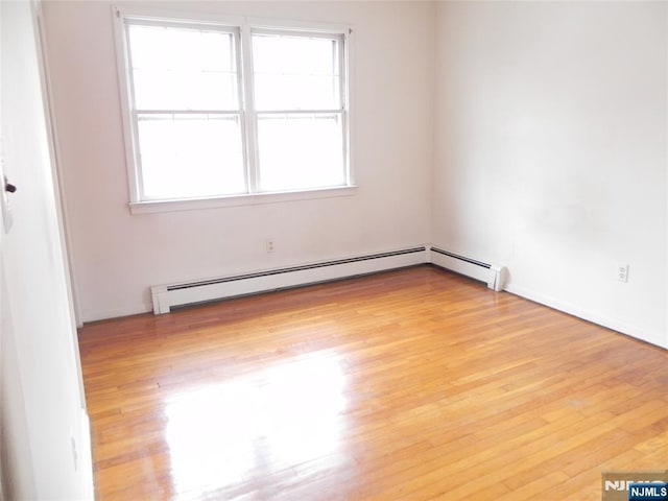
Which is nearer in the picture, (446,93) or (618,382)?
(618,382)

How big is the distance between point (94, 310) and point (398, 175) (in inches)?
114

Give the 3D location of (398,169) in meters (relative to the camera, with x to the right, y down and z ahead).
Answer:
(0.62, -0.78, 4.83)

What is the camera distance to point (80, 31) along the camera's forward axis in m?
3.40

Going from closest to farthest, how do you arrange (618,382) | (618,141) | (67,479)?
(67,479), (618,382), (618,141)

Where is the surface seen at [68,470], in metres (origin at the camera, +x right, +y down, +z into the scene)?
(-0.70, 0.58, 1.32)

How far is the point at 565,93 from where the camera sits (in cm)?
357

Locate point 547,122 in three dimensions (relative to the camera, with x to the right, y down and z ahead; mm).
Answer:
(1589, -952, 3734)

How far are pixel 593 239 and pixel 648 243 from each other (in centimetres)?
38

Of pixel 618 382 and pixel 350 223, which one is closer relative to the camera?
pixel 618 382

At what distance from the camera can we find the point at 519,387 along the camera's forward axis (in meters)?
2.71

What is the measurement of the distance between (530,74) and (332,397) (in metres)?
2.84

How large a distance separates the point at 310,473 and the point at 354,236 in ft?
9.38

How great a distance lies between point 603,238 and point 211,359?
2.74 m

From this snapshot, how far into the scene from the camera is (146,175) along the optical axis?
382 cm

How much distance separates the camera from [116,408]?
8.43ft

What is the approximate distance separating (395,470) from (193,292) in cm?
244

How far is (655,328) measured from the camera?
3.20 m

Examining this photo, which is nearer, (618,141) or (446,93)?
(618,141)

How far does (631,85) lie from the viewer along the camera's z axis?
3.13m

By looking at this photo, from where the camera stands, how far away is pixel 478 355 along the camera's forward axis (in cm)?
310

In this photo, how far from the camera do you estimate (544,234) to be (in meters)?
3.90

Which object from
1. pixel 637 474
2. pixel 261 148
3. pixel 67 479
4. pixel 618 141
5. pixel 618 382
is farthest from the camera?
pixel 261 148
